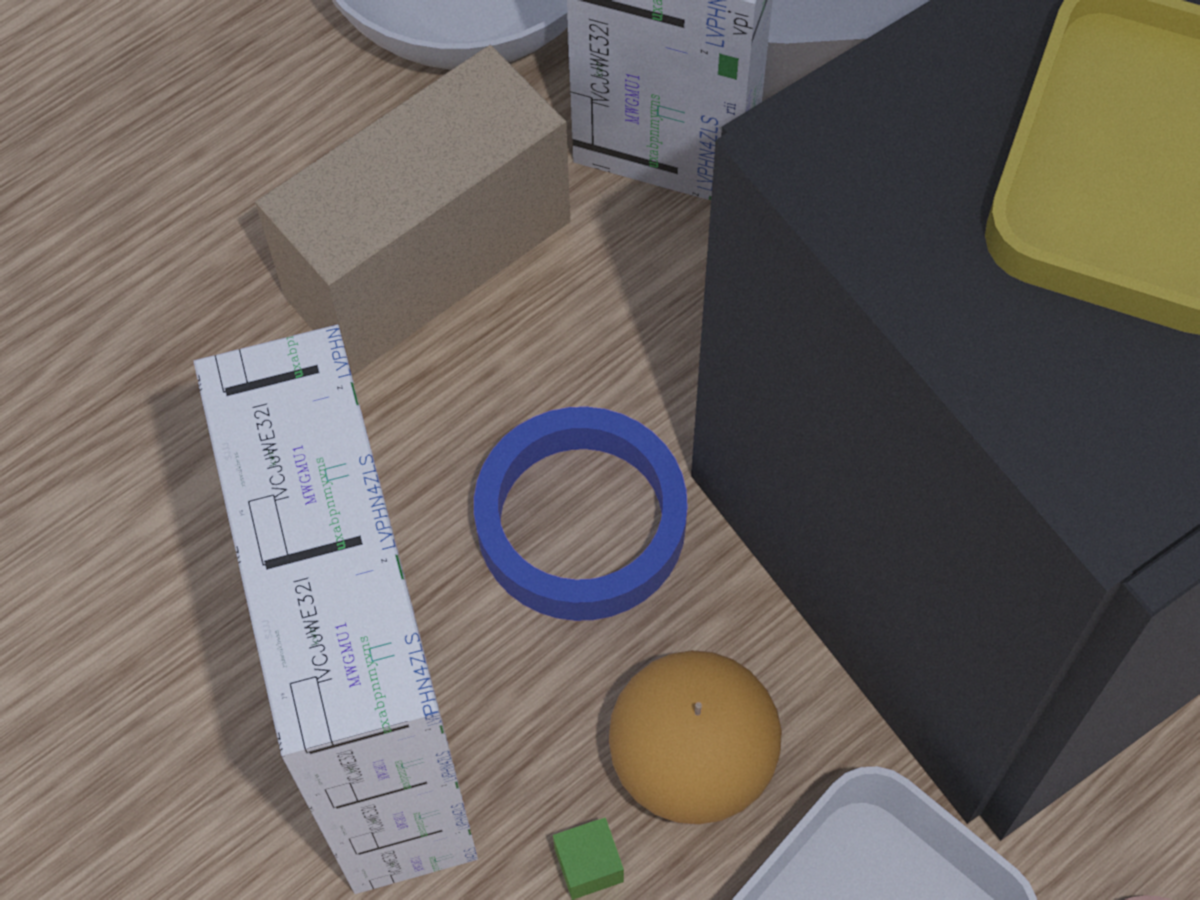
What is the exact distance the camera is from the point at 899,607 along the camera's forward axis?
812mm

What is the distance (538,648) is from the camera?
93.1 centimetres

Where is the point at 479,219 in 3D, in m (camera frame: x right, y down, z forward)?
(-0.057, -0.109, 0.959)

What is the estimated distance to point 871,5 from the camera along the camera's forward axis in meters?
1.077

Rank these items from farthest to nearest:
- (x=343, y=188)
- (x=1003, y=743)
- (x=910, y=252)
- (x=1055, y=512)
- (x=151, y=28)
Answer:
(x=151, y=28) → (x=343, y=188) → (x=1003, y=743) → (x=910, y=252) → (x=1055, y=512)

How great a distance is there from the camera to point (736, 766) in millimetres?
845

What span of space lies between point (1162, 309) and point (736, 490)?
0.930ft

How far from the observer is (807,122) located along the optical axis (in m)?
0.711

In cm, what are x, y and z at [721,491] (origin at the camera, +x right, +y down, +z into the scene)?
(5.6, 1.9, 93.6)

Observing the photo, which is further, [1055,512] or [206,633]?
[206,633]

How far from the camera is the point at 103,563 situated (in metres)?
0.951

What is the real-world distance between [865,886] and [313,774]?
0.913 ft

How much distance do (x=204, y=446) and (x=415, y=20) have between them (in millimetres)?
262

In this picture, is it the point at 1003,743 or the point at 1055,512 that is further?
the point at 1003,743

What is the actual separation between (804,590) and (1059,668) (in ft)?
0.713

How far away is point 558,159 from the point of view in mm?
967

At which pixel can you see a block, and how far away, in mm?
(588, 858), 865 mm

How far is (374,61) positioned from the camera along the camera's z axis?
42.09 inches
